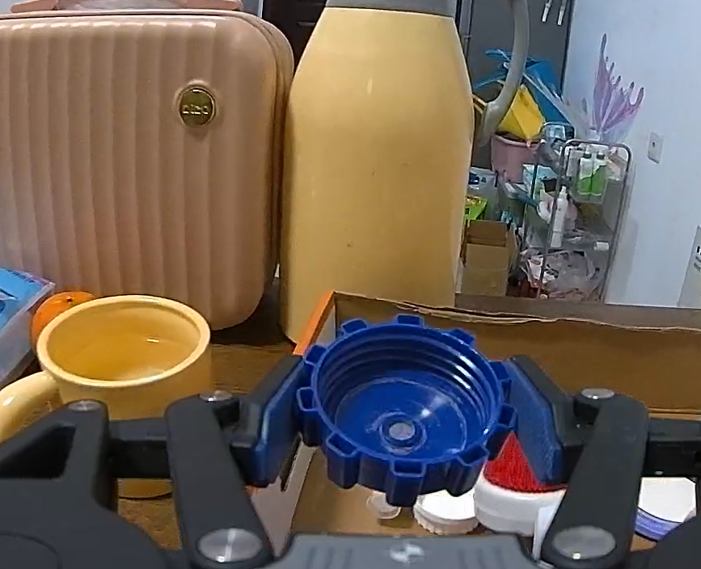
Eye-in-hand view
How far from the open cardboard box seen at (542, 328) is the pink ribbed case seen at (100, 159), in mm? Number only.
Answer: 320
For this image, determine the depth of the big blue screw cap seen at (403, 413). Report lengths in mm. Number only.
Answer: 147
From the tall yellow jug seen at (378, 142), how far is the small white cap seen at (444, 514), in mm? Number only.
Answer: 232
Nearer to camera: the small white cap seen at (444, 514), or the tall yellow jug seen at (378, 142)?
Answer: small white cap
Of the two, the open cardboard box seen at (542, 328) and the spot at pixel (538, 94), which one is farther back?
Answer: spot at pixel (538, 94)
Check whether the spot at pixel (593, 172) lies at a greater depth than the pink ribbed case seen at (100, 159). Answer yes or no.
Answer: Yes.
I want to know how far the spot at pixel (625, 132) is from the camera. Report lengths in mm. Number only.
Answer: 1901
